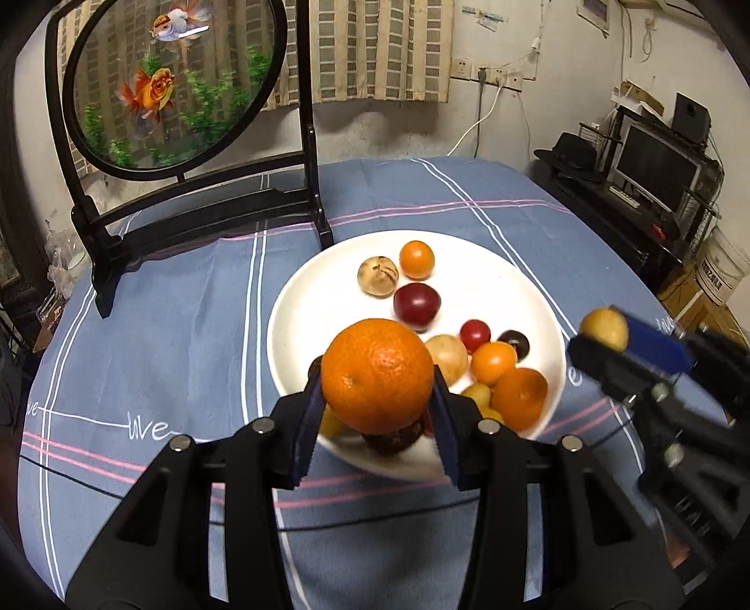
Shifting the tan fruit seen at (378, 274) onto where the white plate seen at (321, 299) is means going, along the camera's axes, 5.4 cm to the left, 2.4 cm down and 0.3 cm forward.
The position of the white plate seen at (321, 299), relative to the orange seen at (376, 367) in the camera's left/right, up/down and forward/back directions, is 5.1 cm to the left, 2.2 cm up and 17.6 cm forward.
